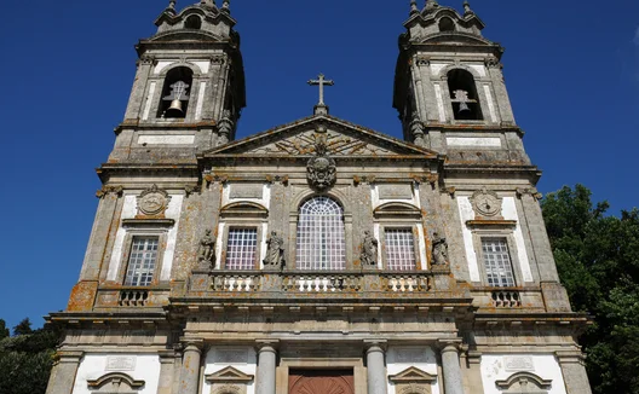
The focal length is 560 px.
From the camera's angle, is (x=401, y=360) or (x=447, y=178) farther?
(x=447, y=178)

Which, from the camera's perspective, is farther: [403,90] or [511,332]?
[403,90]

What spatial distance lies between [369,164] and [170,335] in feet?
26.2

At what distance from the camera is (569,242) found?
2756 centimetres

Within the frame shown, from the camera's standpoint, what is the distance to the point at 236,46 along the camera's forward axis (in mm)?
23731

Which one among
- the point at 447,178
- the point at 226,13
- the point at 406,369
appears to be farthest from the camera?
the point at 226,13

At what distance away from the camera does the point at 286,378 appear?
14.0m

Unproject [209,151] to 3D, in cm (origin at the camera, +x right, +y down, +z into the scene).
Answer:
(-354, -147, 1813)

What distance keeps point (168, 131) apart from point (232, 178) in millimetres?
3976

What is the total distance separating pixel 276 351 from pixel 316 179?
5.64m

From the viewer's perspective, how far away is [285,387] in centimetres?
1396

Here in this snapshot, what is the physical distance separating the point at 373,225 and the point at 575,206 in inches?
689

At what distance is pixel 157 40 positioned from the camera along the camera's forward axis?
74.1 feet

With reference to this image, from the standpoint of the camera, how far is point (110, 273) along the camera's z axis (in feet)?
54.1

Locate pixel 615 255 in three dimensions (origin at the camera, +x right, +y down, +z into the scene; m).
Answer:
(13.86, 2.75, 26.31)

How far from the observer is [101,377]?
1460 cm

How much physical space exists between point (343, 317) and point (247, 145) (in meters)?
7.02

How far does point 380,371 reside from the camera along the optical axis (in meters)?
13.6

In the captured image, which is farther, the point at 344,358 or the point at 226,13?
the point at 226,13

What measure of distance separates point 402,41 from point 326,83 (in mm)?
5706

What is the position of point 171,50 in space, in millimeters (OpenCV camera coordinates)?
(-5962, -5914, 22546)

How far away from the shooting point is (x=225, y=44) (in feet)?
73.9

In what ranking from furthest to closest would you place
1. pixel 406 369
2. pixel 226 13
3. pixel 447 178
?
pixel 226 13 → pixel 447 178 → pixel 406 369
